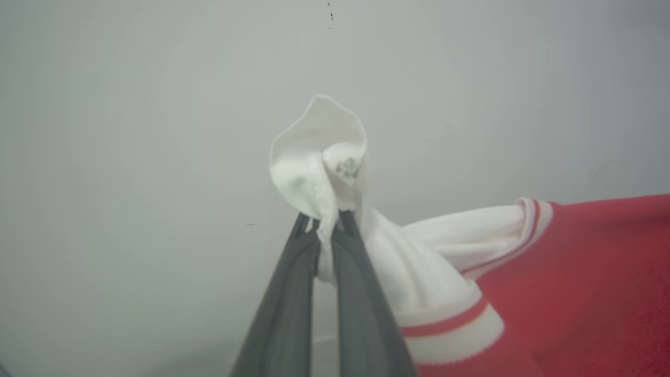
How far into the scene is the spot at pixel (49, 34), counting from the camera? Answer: 29.4 cm
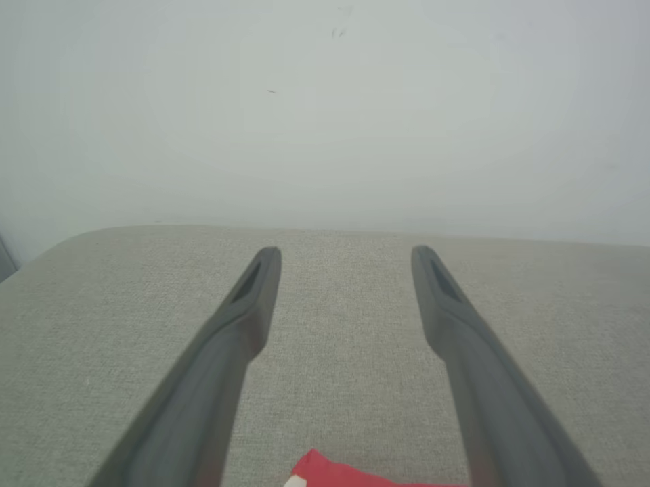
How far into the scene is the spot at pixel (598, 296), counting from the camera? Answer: 34.4 cm
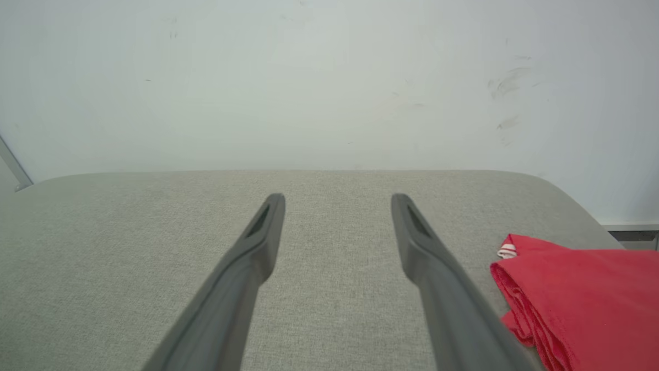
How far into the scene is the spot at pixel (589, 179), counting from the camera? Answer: 64.4 cm
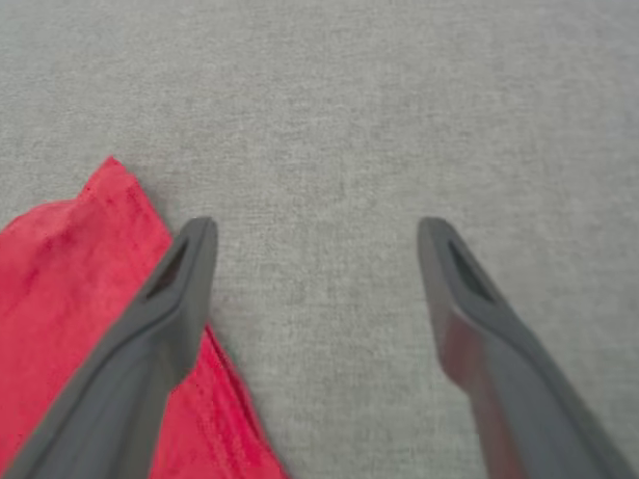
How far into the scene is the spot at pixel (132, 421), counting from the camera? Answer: 6.7 cm
